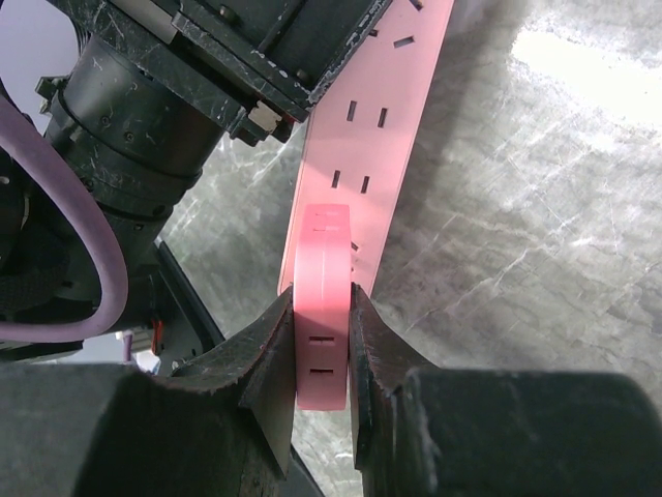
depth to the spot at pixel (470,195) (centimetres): 17.5
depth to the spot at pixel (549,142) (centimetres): 15.3
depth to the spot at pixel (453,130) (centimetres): 17.8
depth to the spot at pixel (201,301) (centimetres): 33.5
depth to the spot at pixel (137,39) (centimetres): 12.4
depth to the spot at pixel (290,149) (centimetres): 25.1
